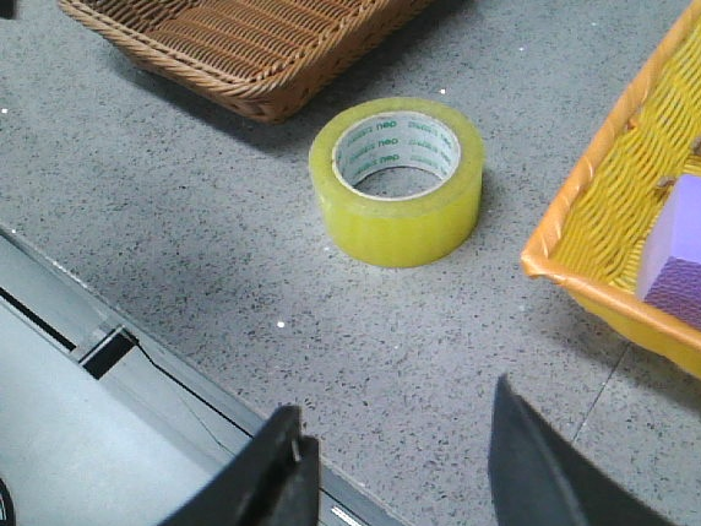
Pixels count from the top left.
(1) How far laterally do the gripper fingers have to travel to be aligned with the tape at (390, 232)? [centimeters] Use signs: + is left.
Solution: 0.4
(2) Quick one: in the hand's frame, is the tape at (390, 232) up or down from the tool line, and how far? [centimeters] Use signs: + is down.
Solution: 2.9
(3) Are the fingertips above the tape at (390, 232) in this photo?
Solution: Nope
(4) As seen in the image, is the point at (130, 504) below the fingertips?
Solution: Yep
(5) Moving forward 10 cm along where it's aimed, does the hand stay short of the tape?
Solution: Yep
